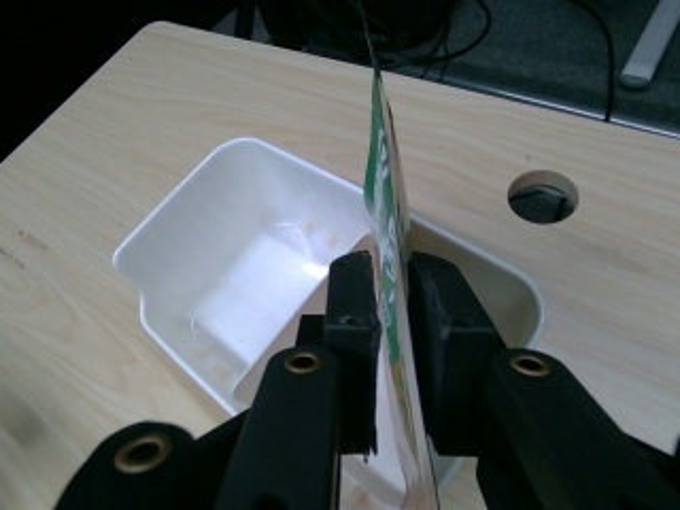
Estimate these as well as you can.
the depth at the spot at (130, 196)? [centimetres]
about 44.9 cm

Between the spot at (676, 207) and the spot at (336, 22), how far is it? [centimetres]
about 130.4 cm

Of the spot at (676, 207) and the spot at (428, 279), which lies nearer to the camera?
the spot at (428, 279)

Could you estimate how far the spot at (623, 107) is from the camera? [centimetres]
about 112.9 cm

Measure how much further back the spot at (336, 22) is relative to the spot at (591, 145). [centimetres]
about 105.0 cm

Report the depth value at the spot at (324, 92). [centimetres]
about 45.4 cm

